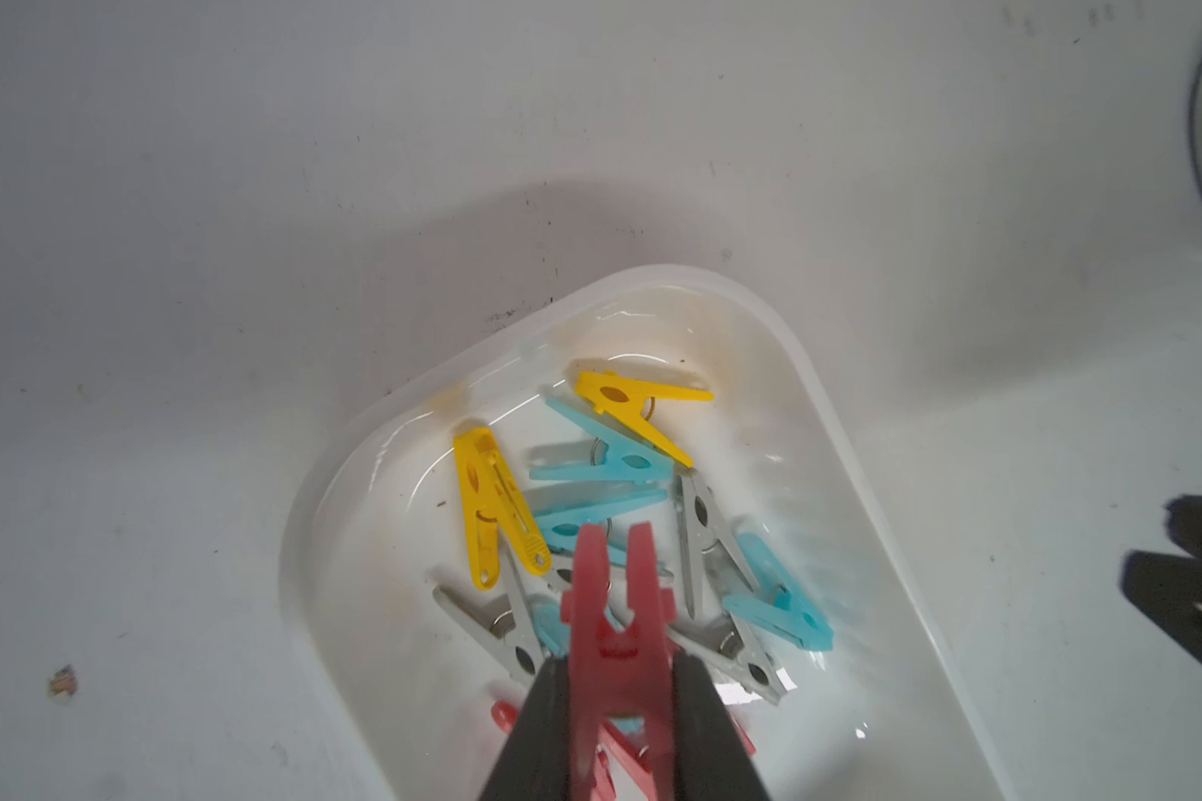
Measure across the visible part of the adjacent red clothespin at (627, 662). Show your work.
Physical span ≈ 1.6 cm
Opposite edges: (569, 662), (670, 662)
Span in pixels = 670 − 569 = 101 px
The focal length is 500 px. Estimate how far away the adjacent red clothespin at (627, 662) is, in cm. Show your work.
Distance = focal length × physical span / span in pixels = 500 × 1.6 / 101 = 7.9 cm
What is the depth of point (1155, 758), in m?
0.251
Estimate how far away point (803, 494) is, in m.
0.204
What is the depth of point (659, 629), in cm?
8.3
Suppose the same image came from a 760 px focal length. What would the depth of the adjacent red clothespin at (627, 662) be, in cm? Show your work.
Distance = focal length × physical span / span in pixels = 760 × 1.6 / 101 = 12.0 cm
